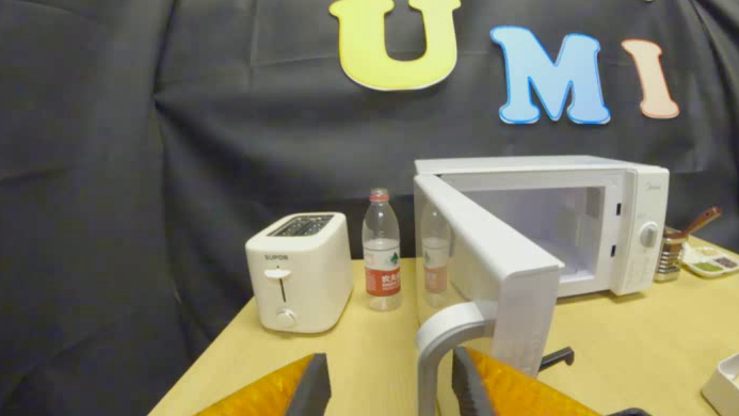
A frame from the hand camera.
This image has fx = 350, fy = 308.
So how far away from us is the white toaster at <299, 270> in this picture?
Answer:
50.2 cm from the camera.
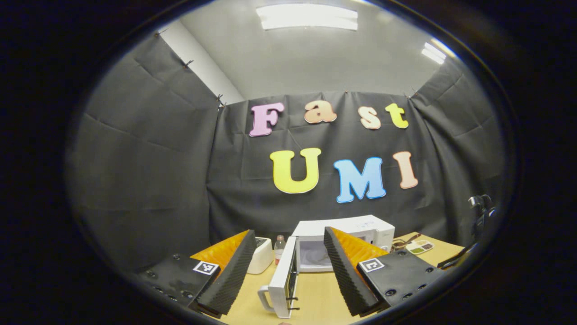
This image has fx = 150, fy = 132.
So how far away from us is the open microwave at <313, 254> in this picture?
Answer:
48.8 cm from the camera.
